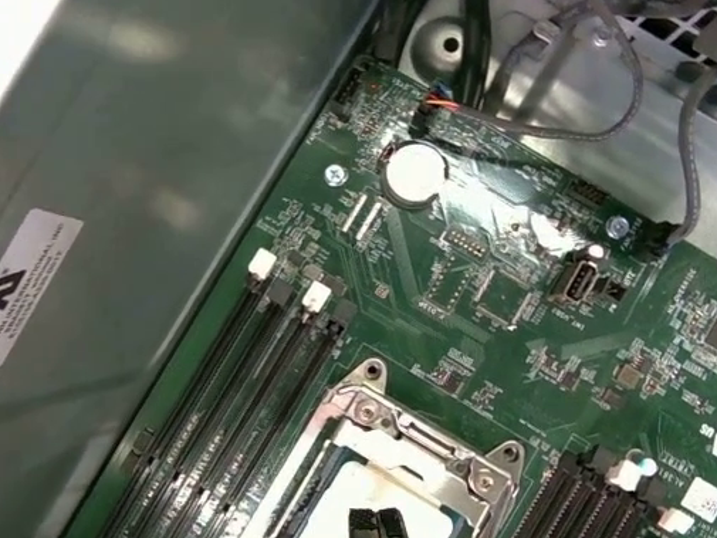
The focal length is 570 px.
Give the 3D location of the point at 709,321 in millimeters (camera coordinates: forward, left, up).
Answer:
(202, -124, -19)

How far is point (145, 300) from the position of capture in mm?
151

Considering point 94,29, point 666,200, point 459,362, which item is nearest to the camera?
point 94,29

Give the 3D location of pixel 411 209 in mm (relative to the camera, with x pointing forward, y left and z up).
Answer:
(201, -18, 21)

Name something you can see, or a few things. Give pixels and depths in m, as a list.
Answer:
- board (523,311): 0.200 m

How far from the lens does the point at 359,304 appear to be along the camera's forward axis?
19.8cm

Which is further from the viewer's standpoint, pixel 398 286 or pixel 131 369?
pixel 398 286

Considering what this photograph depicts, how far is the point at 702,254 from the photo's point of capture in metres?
0.204

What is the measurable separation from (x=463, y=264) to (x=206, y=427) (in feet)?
0.350

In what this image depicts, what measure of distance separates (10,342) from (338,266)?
118 mm

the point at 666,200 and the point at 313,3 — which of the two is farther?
the point at 666,200

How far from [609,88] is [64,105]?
20.5 cm

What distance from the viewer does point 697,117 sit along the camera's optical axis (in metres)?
0.222

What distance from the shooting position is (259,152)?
17.4 centimetres

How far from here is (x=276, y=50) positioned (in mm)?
140

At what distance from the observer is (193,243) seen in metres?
0.162

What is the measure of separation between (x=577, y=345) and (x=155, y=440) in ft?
0.498

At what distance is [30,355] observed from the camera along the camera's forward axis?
10.5 centimetres
